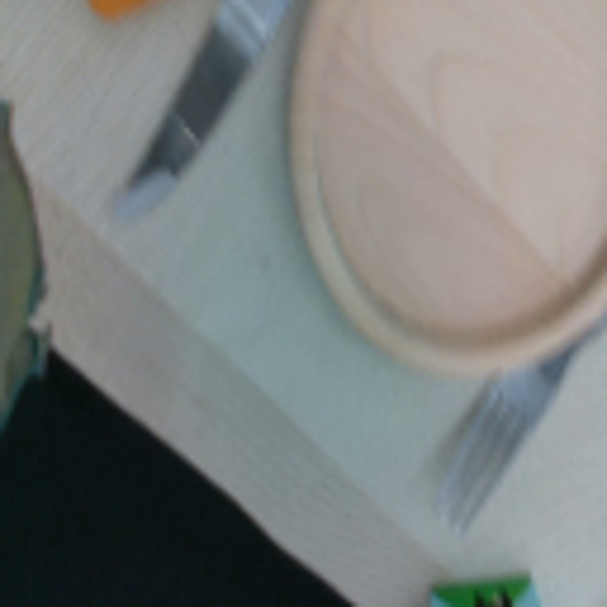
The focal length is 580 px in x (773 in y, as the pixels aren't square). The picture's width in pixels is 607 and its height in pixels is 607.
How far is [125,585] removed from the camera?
262 mm

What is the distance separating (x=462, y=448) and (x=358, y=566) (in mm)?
65

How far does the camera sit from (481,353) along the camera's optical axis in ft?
0.73

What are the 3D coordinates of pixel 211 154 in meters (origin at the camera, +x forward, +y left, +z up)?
(0.196, 0.031, 0.039)

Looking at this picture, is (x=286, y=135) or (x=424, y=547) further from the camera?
(x=424, y=547)

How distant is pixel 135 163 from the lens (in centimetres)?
19.6

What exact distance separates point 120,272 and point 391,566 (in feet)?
0.52

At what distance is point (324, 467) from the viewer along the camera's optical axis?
9.76 inches

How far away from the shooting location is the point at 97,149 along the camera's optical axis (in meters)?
0.19

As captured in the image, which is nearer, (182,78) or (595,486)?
(182,78)

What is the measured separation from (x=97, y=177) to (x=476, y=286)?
0.14 meters

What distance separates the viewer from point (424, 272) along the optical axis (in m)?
0.22

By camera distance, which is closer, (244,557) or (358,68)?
(358,68)

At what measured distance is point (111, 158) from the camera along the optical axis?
0.639 feet

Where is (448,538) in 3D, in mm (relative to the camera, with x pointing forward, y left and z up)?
(267, -67, -79)

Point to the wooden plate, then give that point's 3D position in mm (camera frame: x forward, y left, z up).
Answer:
(452, 168), at (204, -53, 37)

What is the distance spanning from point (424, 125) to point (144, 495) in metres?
0.16

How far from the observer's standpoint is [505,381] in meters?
0.24
